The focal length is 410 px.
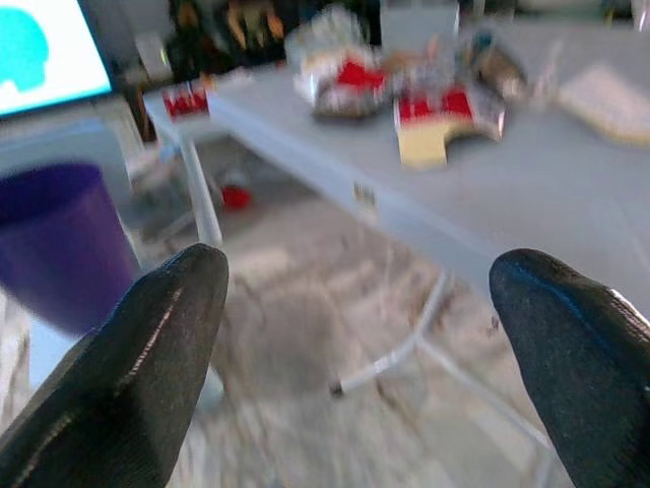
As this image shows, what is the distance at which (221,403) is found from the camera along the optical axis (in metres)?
1.025

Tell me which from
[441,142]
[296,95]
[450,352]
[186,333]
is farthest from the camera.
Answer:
[450,352]

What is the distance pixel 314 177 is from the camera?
422 millimetres

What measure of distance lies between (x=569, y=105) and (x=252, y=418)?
91.0cm

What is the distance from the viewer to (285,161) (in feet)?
1.526

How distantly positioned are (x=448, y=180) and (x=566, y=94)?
0.173 metres

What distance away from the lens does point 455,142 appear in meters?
0.380

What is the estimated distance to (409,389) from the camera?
3.277ft

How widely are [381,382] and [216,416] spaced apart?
1.345 feet

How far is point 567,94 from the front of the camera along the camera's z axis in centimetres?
39.1

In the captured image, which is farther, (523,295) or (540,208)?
(540,208)

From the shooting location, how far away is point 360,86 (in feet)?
1.663

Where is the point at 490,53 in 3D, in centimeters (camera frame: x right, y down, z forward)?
(18.9, -20.6, 46.1)

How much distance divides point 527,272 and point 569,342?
0.061 ft

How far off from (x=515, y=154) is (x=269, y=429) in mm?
848

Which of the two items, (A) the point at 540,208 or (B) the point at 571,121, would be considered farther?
(B) the point at 571,121

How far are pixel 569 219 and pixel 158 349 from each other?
281 millimetres

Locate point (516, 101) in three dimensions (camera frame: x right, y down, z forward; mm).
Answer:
(214, -150, 452)

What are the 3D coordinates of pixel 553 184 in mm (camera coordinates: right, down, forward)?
(173, -39, 308)

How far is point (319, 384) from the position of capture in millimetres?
1036

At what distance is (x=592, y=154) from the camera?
341 millimetres

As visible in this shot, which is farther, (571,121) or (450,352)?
(450,352)

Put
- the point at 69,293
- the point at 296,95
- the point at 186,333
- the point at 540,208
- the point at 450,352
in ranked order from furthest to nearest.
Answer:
the point at 450,352 → the point at 69,293 → the point at 296,95 → the point at 540,208 → the point at 186,333
